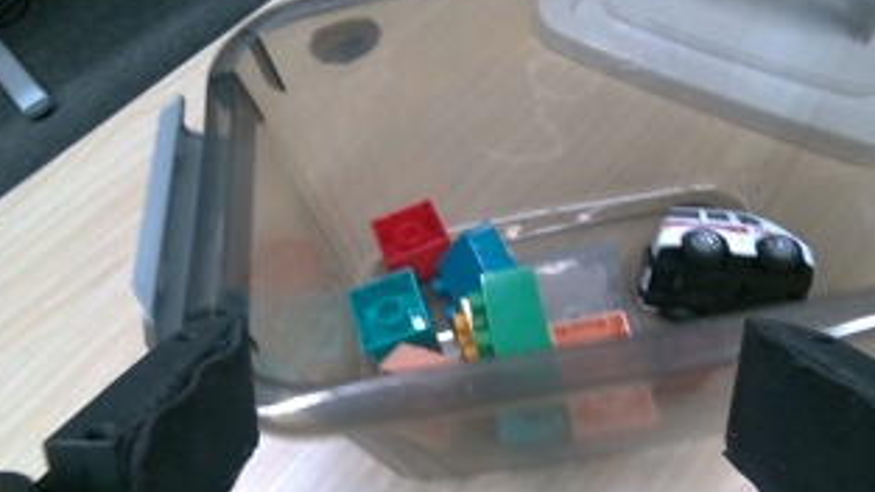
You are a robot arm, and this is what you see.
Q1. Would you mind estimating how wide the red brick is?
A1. approximately 3.2 cm

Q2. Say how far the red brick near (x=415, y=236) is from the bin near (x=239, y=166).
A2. approximately 11.5 cm

